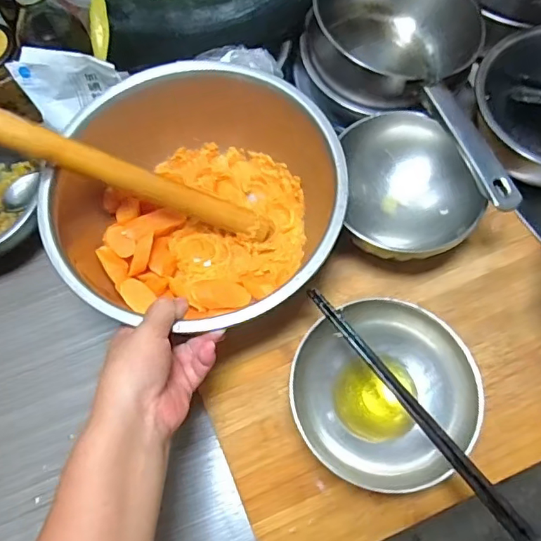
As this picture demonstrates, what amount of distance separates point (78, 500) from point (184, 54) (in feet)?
1.422

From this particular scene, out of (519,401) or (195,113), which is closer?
(519,401)

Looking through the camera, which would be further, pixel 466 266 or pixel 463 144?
pixel 466 266

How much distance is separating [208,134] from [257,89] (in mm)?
76

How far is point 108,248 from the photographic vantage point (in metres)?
0.511

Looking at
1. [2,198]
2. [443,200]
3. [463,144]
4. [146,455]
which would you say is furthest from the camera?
[2,198]

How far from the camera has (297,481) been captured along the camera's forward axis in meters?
0.456

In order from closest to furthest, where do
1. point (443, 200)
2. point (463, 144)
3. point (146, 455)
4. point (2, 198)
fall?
point (146, 455)
point (463, 144)
point (443, 200)
point (2, 198)

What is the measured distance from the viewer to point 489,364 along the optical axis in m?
0.495

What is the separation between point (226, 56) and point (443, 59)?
25.1 centimetres

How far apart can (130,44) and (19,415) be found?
1.276 ft

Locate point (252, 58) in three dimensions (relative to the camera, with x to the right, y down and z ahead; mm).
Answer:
(-18, -215, 512)

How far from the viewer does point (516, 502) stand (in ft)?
3.987

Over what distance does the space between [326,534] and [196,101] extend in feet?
1.438

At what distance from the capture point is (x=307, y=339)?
1.438 feet

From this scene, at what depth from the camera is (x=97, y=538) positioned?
294mm

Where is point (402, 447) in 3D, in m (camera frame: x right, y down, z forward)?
(0.106, 0.143, 0.418)

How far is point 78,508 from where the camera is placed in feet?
0.983

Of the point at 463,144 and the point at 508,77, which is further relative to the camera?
the point at 508,77

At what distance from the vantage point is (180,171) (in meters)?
0.566

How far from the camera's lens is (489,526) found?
1.198m

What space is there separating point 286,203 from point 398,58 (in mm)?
225

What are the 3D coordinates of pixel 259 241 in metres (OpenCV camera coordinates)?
(-0.012, -0.030, 0.526)
